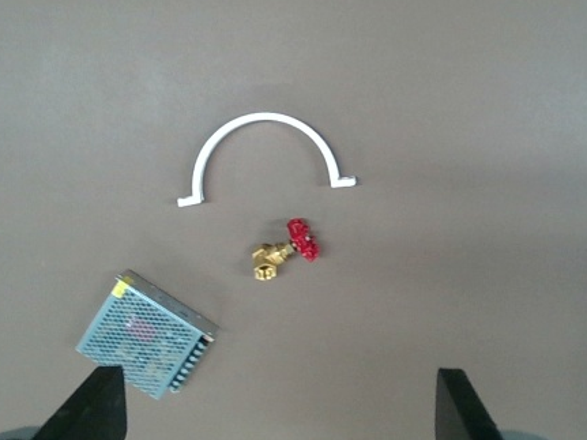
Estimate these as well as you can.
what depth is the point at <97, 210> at Roughly 624 mm.
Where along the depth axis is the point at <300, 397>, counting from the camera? Roughly 651 mm.
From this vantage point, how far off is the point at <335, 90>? Roughly 590 mm.
